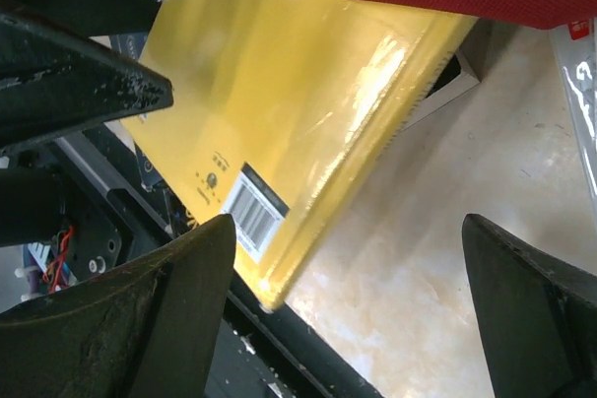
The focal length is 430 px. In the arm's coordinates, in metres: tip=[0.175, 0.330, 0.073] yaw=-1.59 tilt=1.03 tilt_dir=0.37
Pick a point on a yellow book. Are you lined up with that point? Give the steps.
Yellow book: pixel (300, 67)
Spot straight below the gripper: (418, 213)
Error right in the image ≈ -0.027 m
Error up in the image ≈ 0.060 m
Image right, in the arm's axes = (cos(yaw), sin(yaw)) = (cos(-1.59), sin(-1.59)) = (-0.019, -1.000)
Image up, in the arm's axes = (-sin(yaw), cos(yaw)) = (1.000, -0.019)
Move = error right * image right + error up * image up = -0.027 * (-0.019, -1.000) + 0.060 * (1.000, -0.019) = (0.061, 0.026) m
Goal = tip + move = (0.175, 0.330) + (0.061, 0.026) = (0.236, 0.356) m
Distance to move = sqrt(0.061^2 + 0.026^2) = 0.066 m
Lined up (within 0.02 m)? 0.066 >= 0.02, so no
